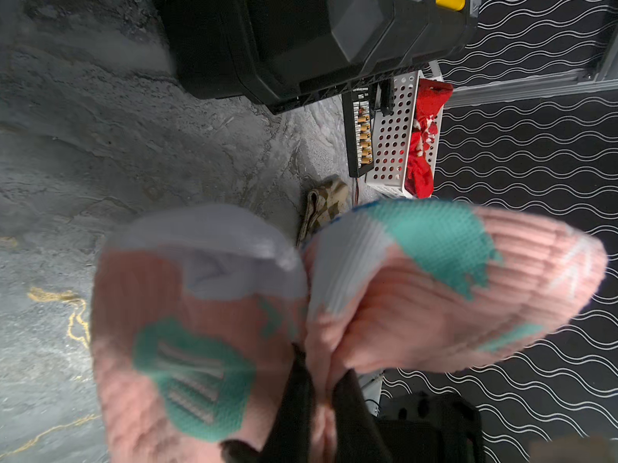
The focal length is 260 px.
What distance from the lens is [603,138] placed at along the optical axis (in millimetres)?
534

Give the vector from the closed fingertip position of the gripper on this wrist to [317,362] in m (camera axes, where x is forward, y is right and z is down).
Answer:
(-0.003, -0.003, -0.002)

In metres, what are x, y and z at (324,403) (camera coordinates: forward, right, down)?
(0.087, 0.005, 0.052)

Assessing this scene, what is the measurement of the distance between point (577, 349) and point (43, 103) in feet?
2.76

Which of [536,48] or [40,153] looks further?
[536,48]

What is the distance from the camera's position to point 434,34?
0.722 feet

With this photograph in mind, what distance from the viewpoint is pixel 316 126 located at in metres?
0.38

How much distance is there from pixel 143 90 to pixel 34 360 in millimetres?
196

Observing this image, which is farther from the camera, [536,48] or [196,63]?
[536,48]

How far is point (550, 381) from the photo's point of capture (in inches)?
20.39

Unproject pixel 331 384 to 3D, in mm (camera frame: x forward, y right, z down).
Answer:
(91, 8, 49)

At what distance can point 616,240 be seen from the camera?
0.49 metres

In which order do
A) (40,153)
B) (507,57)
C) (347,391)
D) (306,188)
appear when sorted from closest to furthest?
1. (347,391)
2. (40,153)
3. (306,188)
4. (507,57)

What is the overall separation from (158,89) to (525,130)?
81.5 cm

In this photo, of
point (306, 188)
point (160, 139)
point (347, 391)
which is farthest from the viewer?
point (306, 188)

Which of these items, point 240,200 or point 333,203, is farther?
point 333,203

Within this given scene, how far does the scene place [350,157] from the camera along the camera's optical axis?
17.79 inches

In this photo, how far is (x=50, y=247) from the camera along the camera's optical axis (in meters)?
0.19

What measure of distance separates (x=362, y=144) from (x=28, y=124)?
0.41 m

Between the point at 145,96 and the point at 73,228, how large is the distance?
0.352ft

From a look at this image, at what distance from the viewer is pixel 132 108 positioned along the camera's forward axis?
20.7 centimetres

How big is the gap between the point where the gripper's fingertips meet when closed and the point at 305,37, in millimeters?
148

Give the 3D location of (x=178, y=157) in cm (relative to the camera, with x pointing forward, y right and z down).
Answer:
(23.8, -11.6, -6.3)

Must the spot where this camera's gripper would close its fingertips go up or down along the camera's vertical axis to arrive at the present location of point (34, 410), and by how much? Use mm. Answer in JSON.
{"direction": "down", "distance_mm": 69}

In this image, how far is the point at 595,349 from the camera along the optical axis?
0.48 metres

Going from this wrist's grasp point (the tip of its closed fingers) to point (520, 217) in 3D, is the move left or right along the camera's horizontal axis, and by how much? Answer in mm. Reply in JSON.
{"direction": "right", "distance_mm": 61}

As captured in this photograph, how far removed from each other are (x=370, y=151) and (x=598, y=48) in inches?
21.64
